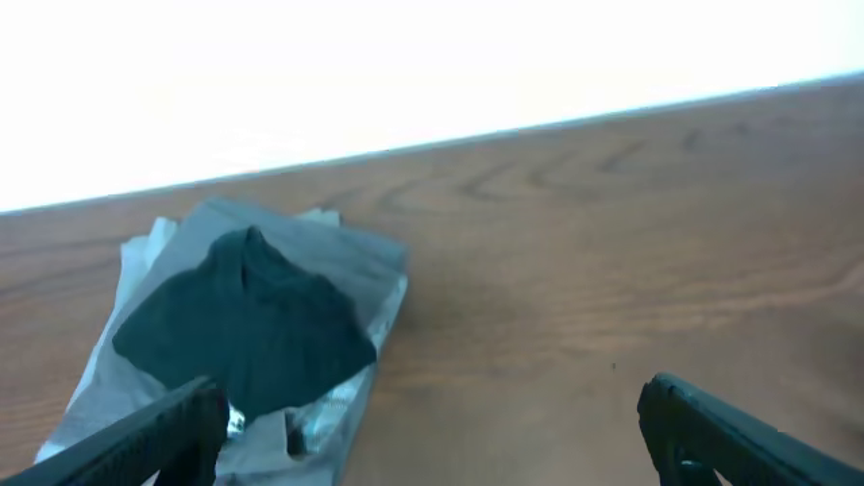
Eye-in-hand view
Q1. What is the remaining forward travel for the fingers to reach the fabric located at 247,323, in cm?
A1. approx. 23.4 cm

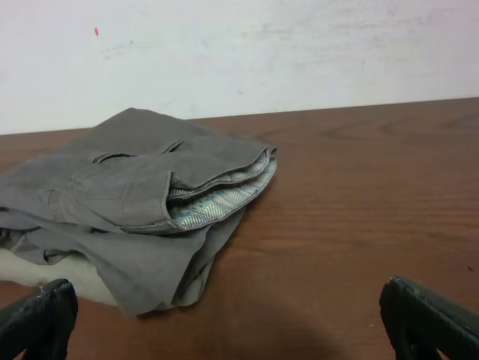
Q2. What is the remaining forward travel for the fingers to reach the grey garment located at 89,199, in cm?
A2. approx. 15.0 cm

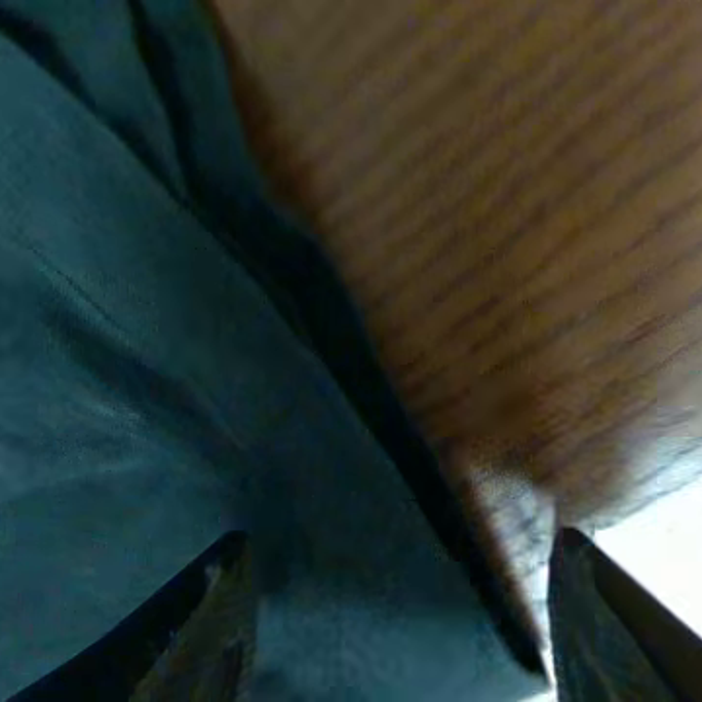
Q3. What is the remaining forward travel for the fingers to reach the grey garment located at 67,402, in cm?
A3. approx. 1.7 cm

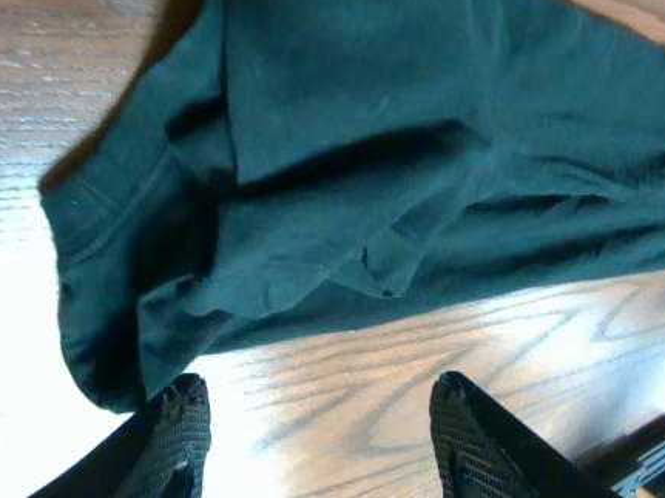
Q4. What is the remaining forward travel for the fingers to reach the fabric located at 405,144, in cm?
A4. approx. 13.1 cm

